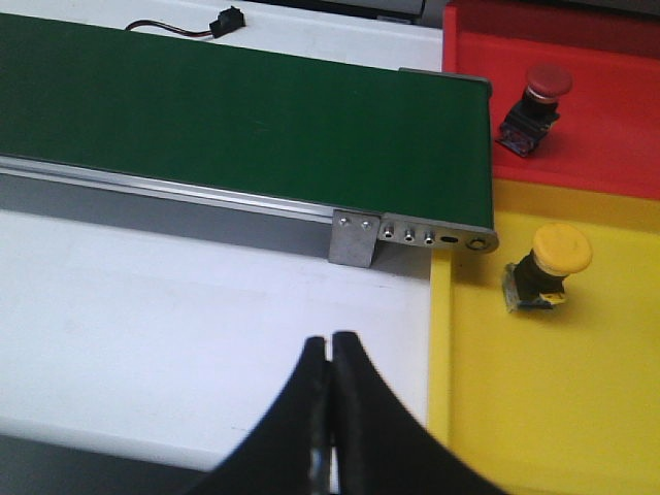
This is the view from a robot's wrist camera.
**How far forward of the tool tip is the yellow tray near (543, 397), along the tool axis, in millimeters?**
Close to 192 millimeters.

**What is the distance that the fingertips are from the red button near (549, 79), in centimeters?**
About 38.4 centimeters straight-line.

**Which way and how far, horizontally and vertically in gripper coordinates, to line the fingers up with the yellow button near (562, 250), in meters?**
To center the yellow button near (562, 250) on the tool axis, the gripper moves 0.147 meters to the right and 0.053 meters down.

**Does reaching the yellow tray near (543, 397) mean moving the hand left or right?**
Right, no doubt.

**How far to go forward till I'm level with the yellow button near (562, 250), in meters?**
About 0.208 meters, forward only.

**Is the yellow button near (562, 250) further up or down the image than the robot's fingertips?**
The yellow button near (562, 250) is further up in the image.

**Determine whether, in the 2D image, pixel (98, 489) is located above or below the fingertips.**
Pixel (98, 489) appears below the fingertips in the 2D image.

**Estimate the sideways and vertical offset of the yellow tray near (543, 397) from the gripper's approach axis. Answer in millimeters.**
The in-plane displacement from the gripper axis to the yellow tray near (543, 397) amounts to 144 millimeters to the right and 156 millimeters down.

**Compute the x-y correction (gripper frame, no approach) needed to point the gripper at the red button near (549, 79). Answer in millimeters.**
The sideways and vertical offset from the gripper's axis to the red button near (549, 79) is 176 millimeters to the right and 43 millimeters up.

